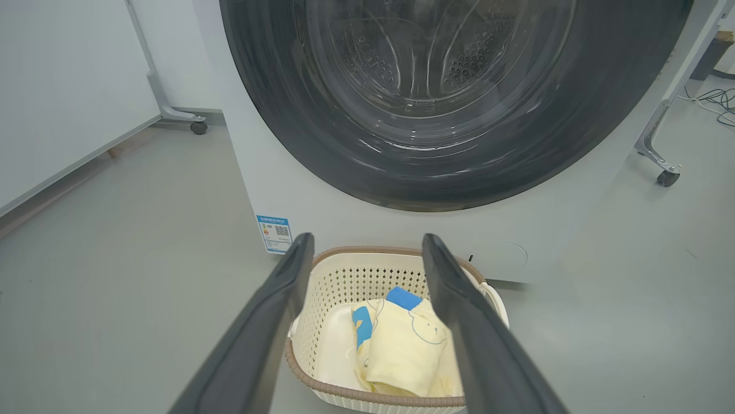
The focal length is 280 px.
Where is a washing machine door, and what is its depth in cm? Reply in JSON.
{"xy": [459, 143], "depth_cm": 39.8}
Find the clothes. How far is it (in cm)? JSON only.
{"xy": [401, 351], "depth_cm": 38.0}
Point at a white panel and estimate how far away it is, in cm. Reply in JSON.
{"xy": [57, 87], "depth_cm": 75.6}
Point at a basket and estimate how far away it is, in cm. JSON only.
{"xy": [373, 251], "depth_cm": 48.5}
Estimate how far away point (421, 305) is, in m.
0.434
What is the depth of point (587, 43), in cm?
28.2
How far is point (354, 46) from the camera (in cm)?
36.1
